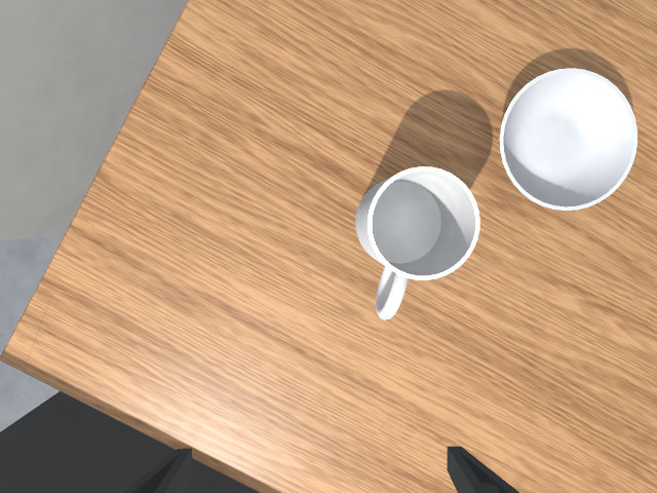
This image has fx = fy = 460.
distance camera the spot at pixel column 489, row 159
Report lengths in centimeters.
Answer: 38.1 cm
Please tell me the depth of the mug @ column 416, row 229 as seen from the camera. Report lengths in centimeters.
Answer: 37.8 cm
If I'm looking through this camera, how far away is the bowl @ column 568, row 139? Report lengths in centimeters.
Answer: 37.8 cm
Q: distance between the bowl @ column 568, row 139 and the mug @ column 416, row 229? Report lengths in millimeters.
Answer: 146 mm
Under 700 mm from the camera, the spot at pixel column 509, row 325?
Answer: Yes
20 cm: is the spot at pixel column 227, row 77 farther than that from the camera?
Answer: Yes
